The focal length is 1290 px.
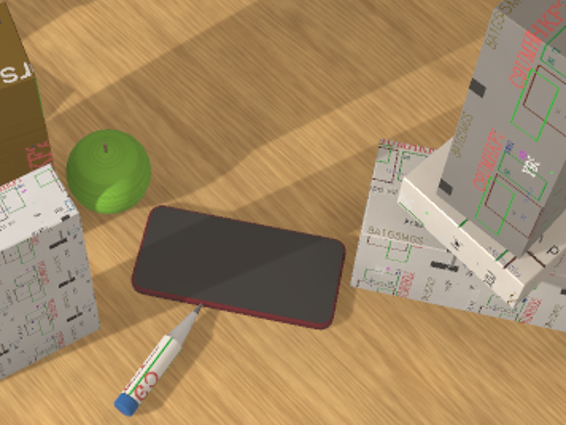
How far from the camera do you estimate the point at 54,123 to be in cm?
98.1

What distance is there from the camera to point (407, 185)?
84.0cm

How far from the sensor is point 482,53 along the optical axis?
2.274 feet

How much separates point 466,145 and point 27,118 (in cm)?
26.5

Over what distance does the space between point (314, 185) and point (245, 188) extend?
51mm

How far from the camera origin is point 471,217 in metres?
0.820

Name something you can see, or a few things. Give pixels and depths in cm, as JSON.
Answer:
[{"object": "phone", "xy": [239, 266], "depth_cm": 92.2}, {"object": "box", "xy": [552, 89], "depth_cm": 67.2}, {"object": "marker", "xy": [155, 366], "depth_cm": 87.6}]

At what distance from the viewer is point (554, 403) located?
2.935 feet

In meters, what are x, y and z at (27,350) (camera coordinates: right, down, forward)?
(-0.172, 0.093, 0.868)

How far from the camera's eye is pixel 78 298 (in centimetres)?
84.5

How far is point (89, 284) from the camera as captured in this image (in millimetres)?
836

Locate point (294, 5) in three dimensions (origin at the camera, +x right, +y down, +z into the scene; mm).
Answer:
(10, -168, 1045)

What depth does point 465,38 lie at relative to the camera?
1.037 metres
